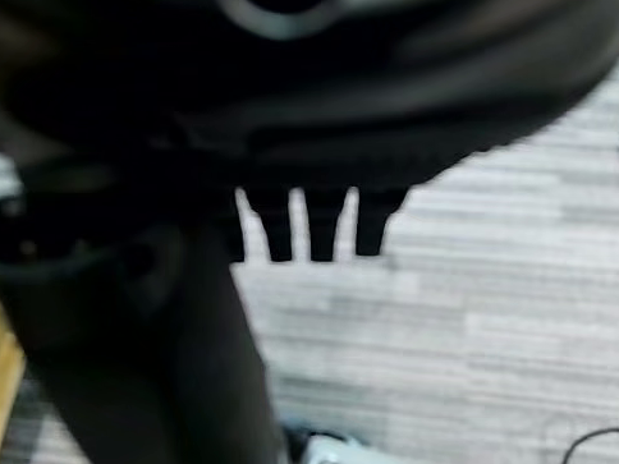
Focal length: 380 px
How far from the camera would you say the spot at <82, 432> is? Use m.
0.070 m.
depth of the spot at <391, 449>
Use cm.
50.1 cm.
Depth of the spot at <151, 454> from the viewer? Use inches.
2.9 in.
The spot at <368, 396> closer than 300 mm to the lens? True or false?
False.
